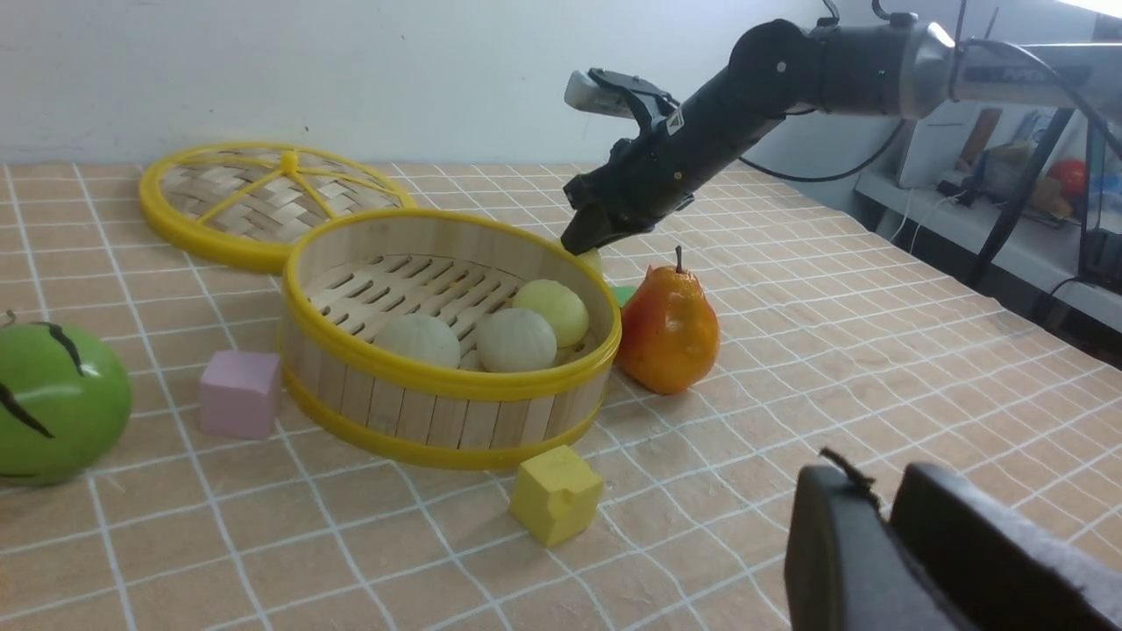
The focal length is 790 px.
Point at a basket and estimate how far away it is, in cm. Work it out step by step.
Pixel: (438, 378)
Edge pixels: (287, 321), (612, 359)
Span in pixels = √((612 − 287)² + (359 − 321)²) = 327 px
True span ≈ 19.2 cm
Distance = focal length × true span / span in pixels = 790 × 19.2 / 327 = 46.4 cm
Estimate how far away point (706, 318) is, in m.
0.560
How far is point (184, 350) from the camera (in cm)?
48.9
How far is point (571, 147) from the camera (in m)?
1.014
